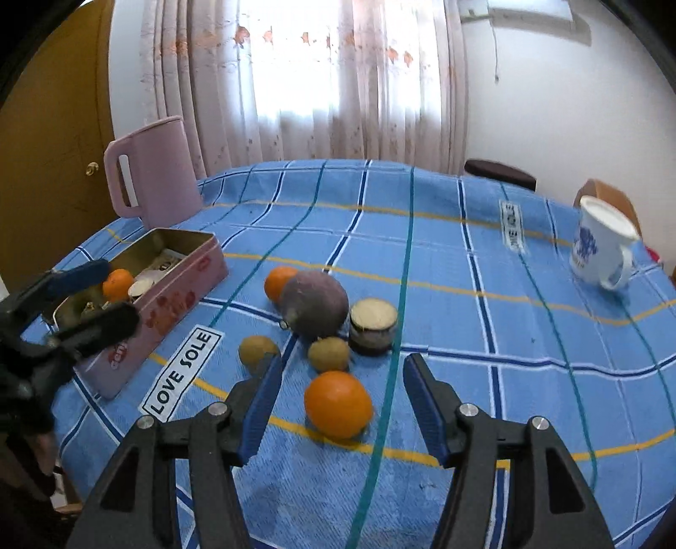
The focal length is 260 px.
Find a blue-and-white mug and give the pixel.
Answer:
[600,249]

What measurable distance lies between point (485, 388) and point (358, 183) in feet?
1.125

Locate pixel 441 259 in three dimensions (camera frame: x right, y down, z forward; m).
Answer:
(0.111, -0.035, 0.271)

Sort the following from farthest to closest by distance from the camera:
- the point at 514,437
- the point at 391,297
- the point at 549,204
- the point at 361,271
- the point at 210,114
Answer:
the point at 210,114 > the point at 549,204 > the point at 361,271 > the point at 391,297 > the point at 514,437

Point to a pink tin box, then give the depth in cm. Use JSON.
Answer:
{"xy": [169, 296], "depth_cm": 19.8}

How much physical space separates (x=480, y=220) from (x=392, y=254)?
16.1 centimetres

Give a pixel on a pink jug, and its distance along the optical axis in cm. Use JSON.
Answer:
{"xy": [152, 173], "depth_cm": 34.9}

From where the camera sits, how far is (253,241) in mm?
319

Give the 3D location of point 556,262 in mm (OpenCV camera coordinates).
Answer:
(296, -39, 263)

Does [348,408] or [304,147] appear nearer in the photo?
[348,408]

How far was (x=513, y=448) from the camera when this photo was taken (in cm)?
5.7

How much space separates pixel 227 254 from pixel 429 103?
79.17 inches

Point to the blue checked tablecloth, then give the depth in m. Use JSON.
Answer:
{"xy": [465, 296], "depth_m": 0.221}

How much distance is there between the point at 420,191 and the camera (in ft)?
1.162

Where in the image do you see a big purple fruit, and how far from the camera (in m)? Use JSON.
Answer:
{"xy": [315, 304], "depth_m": 0.169}

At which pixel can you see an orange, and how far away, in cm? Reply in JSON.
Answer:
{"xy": [117, 284], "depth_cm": 21.9}

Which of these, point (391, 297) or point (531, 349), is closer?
point (531, 349)

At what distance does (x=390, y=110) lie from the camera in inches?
52.57

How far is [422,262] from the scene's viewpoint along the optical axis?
10.51 inches

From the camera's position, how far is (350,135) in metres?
1.244

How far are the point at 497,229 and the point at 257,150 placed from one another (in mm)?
1045

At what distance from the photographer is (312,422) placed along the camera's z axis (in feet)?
0.433

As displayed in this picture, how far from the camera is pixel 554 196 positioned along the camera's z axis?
1.547 metres
